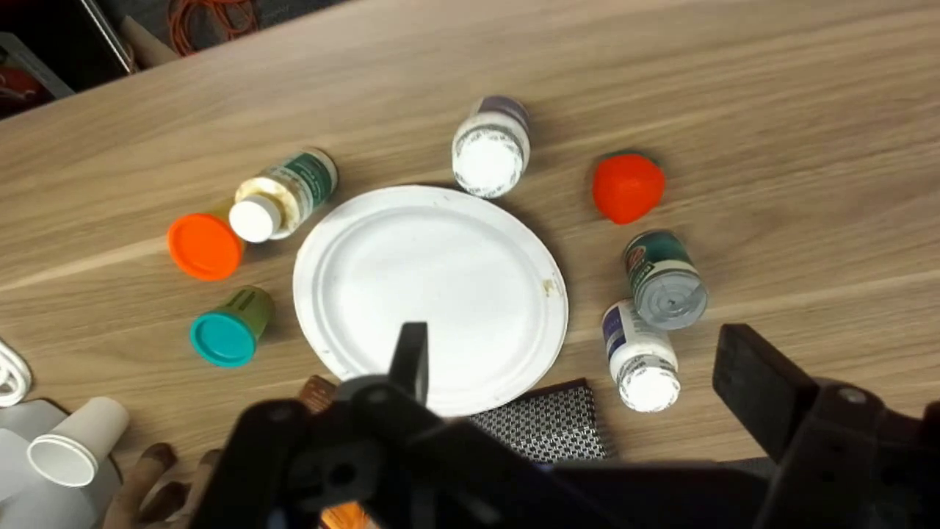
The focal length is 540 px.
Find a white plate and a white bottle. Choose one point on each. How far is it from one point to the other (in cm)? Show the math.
White plate: pixel (416, 256), depth ≈ 42.6 cm
White bottle: pixel (641, 355), depth ≈ 36.5 cm
Gap across the image ≈ 17.3 cm
Depth gap = 42.6 − 36.5 = 6.1 cm
Total distance = √(gap across the image² + depth gap²) = √(17.3² + 6.1²) = 18.3 cm
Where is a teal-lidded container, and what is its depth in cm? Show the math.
Location: (226, 329)
Opposite edges: (220, 305), (254, 353)
Size in pixels = √((254 − 220)² + (353 − 305)²) = 59 px
True size ≈ 4.5 cm
Distance from the camera = focal length × true size / size in pixels = 540 × 4.5 / 59 = 41.2 cm
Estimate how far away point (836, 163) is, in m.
0.359
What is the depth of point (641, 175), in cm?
33.8
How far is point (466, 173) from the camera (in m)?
0.302
